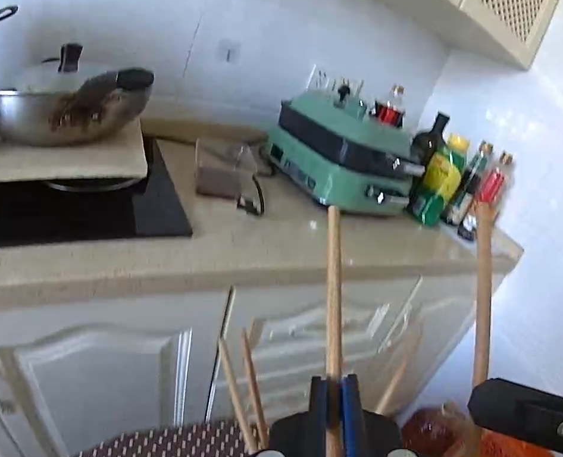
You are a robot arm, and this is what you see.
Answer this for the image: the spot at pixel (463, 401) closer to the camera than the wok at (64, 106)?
No
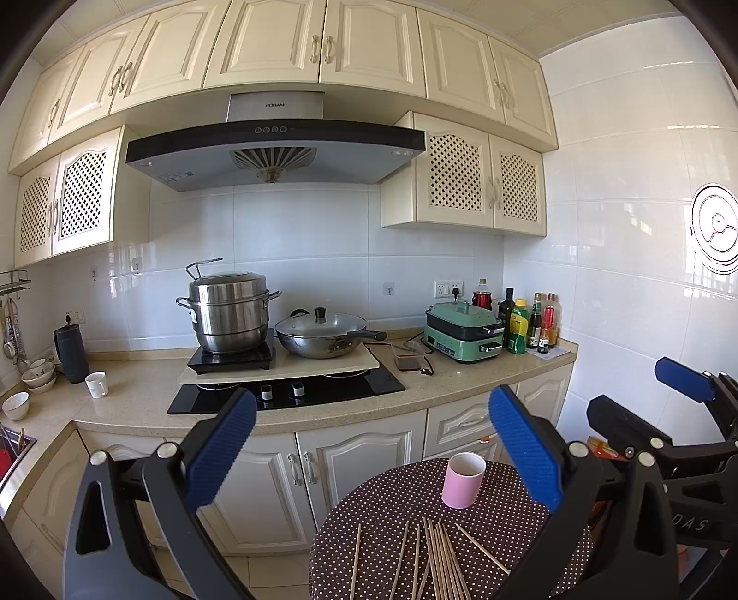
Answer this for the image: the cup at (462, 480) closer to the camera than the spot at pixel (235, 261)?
Yes
